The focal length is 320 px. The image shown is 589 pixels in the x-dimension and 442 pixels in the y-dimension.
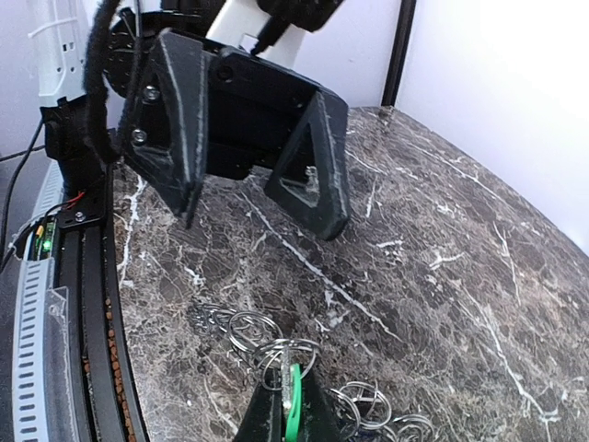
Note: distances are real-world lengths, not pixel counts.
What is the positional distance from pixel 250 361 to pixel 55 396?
181 mm

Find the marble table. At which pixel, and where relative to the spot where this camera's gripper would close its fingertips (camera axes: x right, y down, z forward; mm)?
(442, 239), offset (214, -27, 302)

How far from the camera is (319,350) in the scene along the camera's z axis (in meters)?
0.267

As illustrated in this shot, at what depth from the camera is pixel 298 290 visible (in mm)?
318

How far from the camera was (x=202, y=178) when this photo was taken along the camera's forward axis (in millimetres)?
91

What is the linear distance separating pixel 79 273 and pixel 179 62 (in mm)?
297

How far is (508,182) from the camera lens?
0.572 m

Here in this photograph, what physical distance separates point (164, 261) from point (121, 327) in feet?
0.299

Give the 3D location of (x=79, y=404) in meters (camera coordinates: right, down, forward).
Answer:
(-0.173, 0.154, 0.195)

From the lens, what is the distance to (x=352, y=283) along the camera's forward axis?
13.00 inches

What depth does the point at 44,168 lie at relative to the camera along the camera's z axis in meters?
0.443

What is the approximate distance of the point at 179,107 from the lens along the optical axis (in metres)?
0.099

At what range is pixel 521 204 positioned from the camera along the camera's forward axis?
493mm

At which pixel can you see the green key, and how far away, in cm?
[294, 405], 6.9 cm

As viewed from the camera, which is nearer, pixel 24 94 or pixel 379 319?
pixel 379 319

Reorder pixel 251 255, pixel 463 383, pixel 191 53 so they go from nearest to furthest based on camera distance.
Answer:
1. pixel 191 53
2. pixel 463 383
3. pixel 251 255

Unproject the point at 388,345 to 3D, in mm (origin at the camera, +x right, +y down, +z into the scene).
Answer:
(98, 118, 274)

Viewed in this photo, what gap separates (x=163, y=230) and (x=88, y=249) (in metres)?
0.097

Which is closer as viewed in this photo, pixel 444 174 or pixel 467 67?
pixel 444 174
